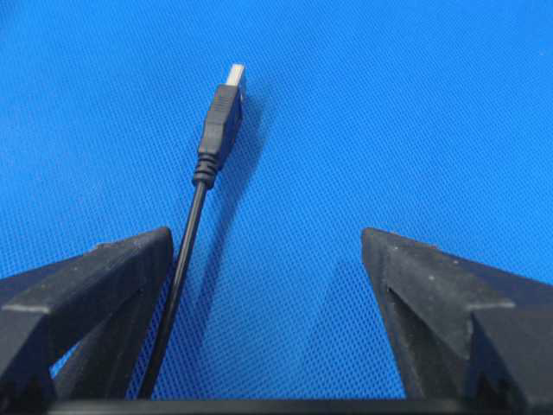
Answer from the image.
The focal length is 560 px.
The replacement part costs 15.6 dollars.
Q1. Camera distance of point (323, 114) in cm? Return JSON.
A1. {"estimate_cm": 18.5}

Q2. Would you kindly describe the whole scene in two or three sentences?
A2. A black cable with a metal-tipped connector lies on a blue, textured surface. Two dark gripper fingers reach in from the lower left and lower right of the view.

Q3. Tell me the distance between the plug at (222, 113) and point (339, 374). Use cm. Return JSON.
A3. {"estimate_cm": 8.0}

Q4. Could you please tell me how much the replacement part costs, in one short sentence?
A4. The replacement part costs 15.6 dollars.

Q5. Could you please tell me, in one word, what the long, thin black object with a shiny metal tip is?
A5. Cable

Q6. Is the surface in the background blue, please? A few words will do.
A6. Yes, it is blue.

Q7. What's the 3D distance point (269, 221) to point (518, 264) in cm? Return JSON.
A7. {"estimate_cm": 7.5}

Q8. Give the depth of the plug at (222, 113) relative to the camera. Use cm. Return JSON.
A8. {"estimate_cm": 16.3}

